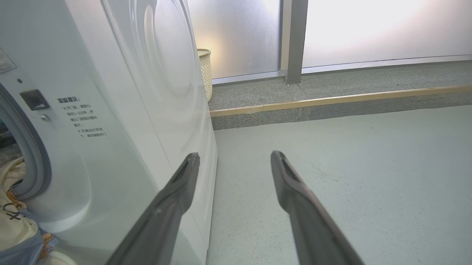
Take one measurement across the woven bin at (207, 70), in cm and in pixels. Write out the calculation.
True span ≈ 21.3 cm
Opposite edges: (203, 49), (211, 91)
Span in pixels = √((211 - 203)² + (91 - 49)²) = 43 px
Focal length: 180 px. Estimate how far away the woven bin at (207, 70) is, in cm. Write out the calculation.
Depth = focal length · true span / span in pixels = 180 · 21.3 / 43 = 89.2 cm
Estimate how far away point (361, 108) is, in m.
0.929
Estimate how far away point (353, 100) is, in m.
0.906
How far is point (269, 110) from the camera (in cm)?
93.5
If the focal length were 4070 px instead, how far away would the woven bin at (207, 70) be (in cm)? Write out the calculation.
Depth = focal length · true span / span in pixels = 4070 · 21.3 / 43 = 2016.1 cm
